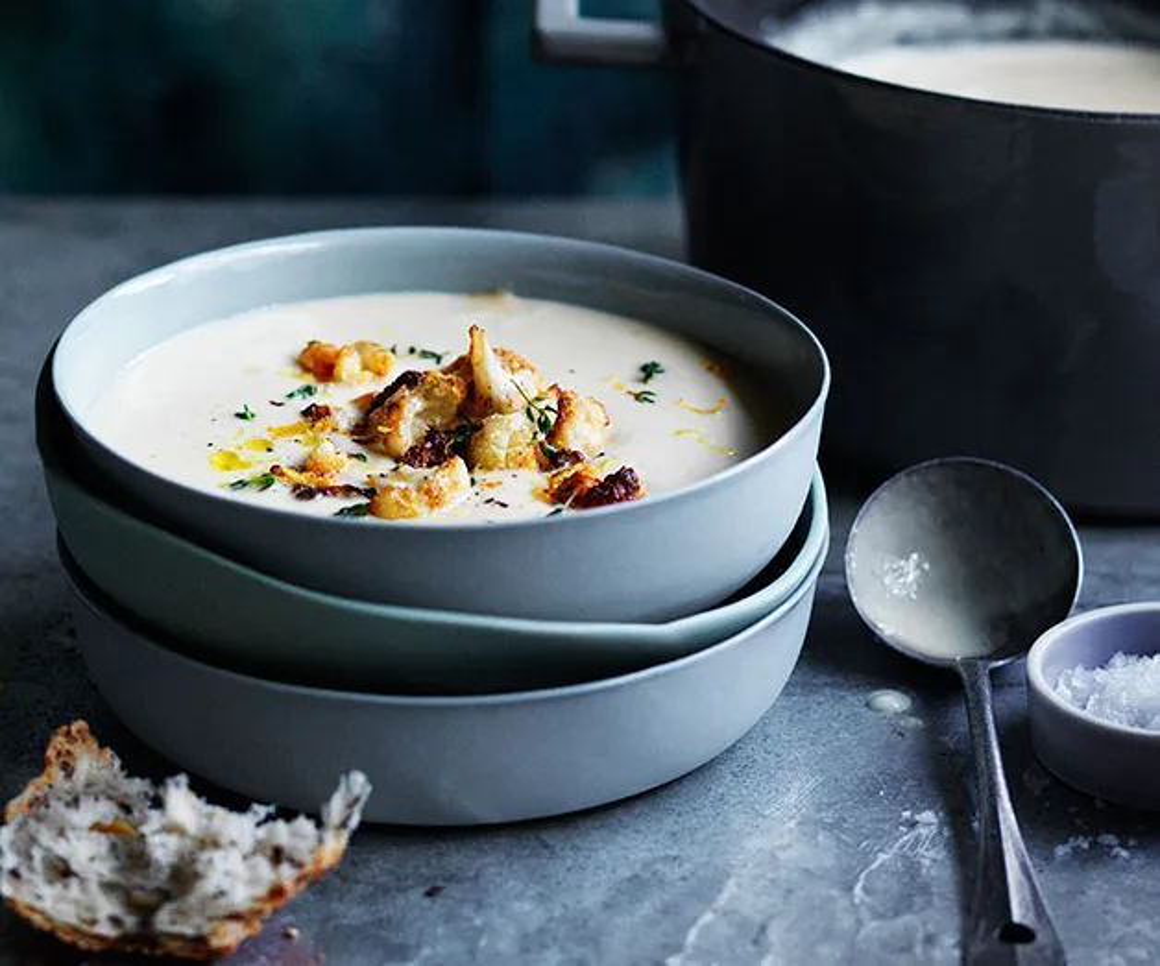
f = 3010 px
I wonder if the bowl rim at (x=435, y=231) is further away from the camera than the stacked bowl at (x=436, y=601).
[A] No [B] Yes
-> [B] Yes
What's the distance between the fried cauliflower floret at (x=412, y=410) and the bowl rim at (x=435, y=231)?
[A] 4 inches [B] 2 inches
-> [A] 4 inches
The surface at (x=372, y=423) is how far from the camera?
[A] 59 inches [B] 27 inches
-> [B] 27 inches
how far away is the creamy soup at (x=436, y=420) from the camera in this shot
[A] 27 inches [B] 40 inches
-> [A] 27 inches
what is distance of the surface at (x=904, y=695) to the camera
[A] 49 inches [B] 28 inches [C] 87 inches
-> [B] 28 inches
